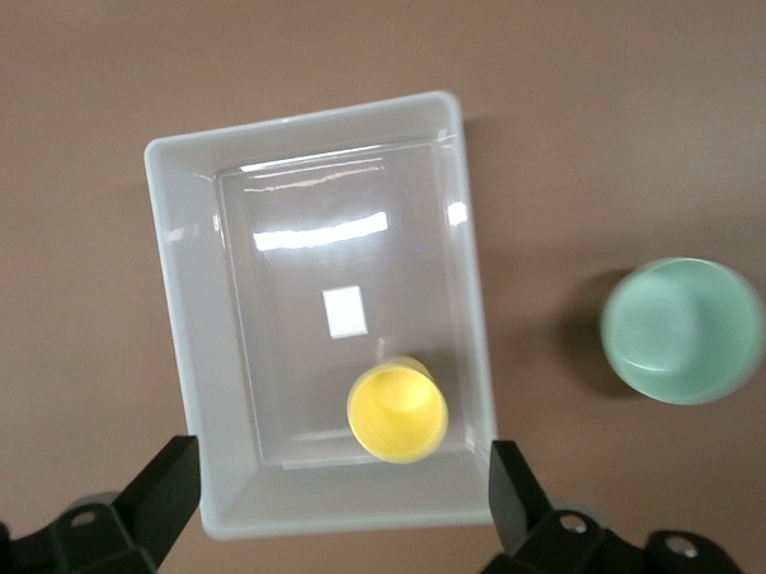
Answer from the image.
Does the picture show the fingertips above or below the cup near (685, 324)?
In the picture, the fingertips are below the cup near (685, 324).
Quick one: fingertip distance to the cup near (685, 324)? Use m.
I'd put it at 0.397 meters.
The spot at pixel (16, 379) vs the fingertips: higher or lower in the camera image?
The spot at pixel (16, 379) is higher in the camera image.
